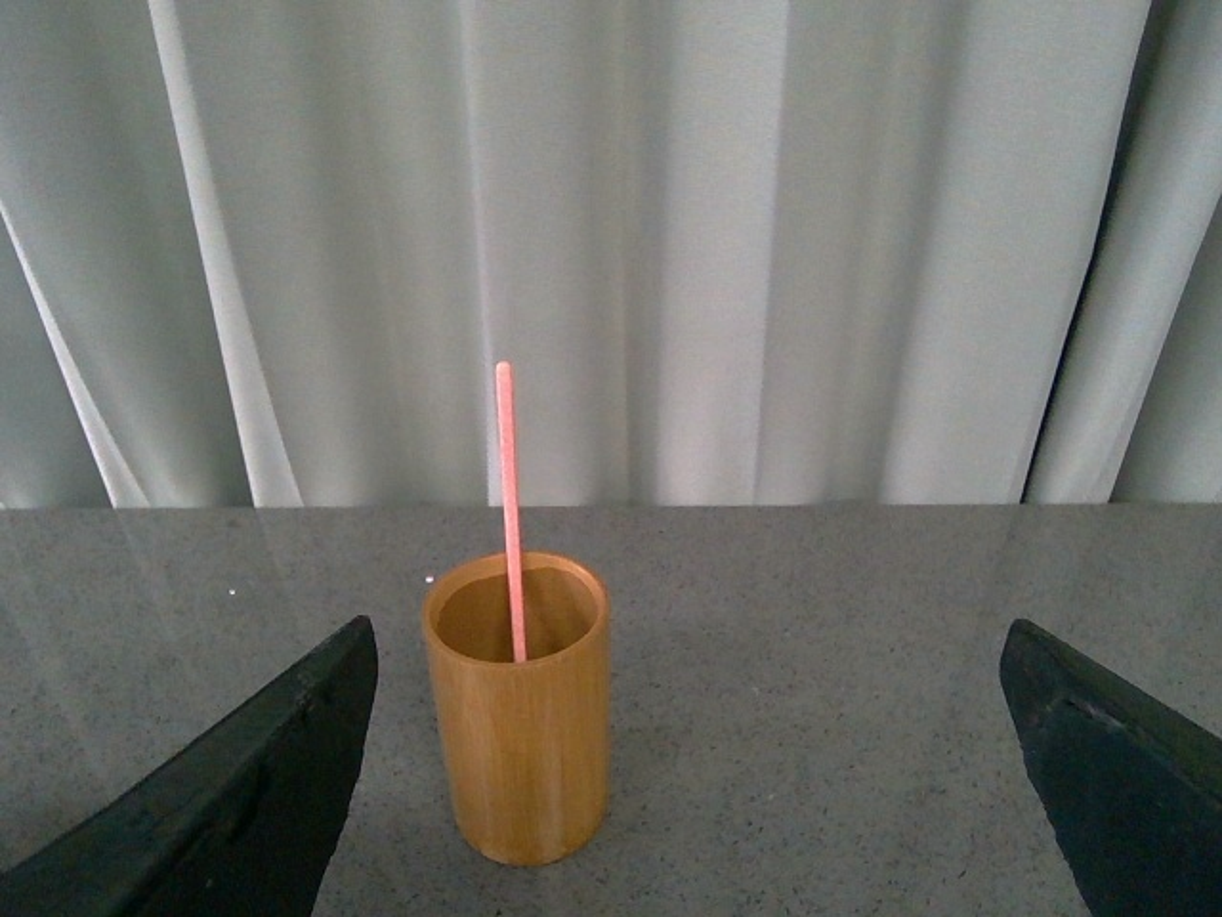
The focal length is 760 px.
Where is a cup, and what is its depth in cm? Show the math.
Position in the image: (524, 726)
Endpoints: (436, 707), (608, 707)
Span in the image = 608 - 436 = 172 px
Real span ≈ 7.7 cm
Distance = focal length * real span / span in the image = 760 * 7.7 / 172 = 34.0 cm
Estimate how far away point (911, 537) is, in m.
0.608
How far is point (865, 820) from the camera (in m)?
0.390
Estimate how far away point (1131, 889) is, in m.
0.078
